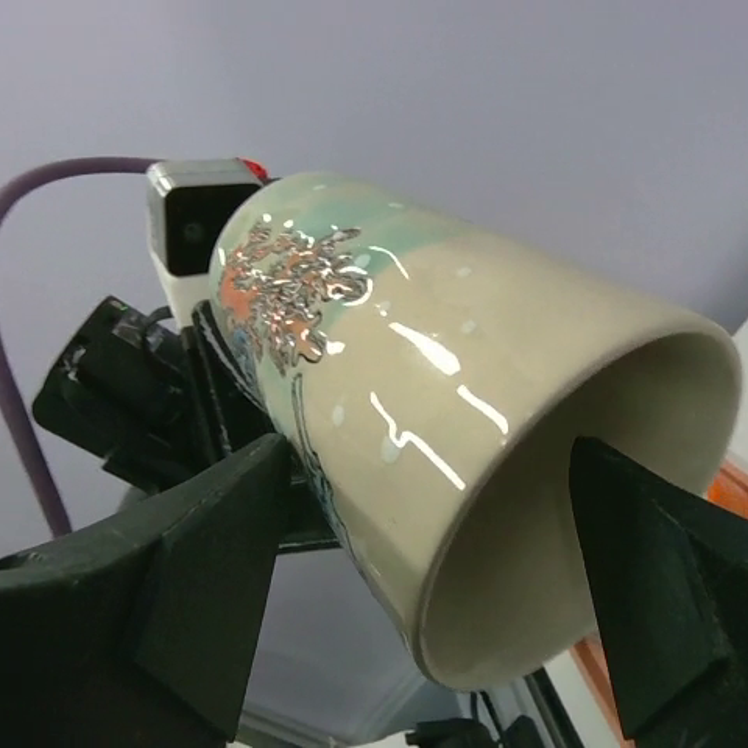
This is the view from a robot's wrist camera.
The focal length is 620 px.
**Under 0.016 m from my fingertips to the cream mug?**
no

